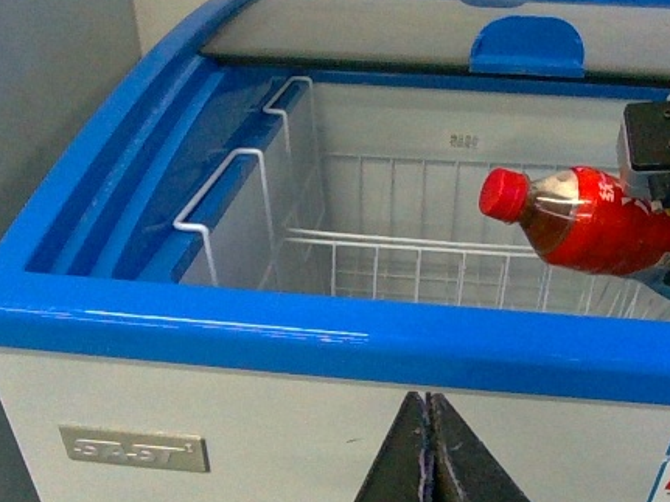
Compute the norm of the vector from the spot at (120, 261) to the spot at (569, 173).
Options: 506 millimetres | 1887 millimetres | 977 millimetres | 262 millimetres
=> 262 millimetres
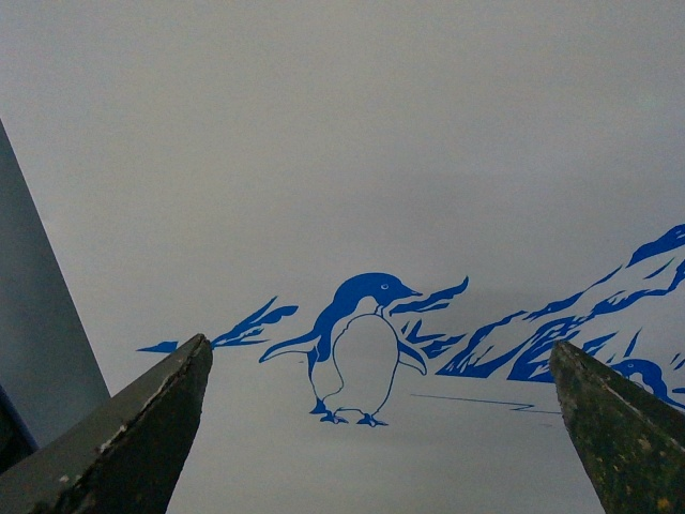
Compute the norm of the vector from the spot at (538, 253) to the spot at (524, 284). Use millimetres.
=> 20 millimetres
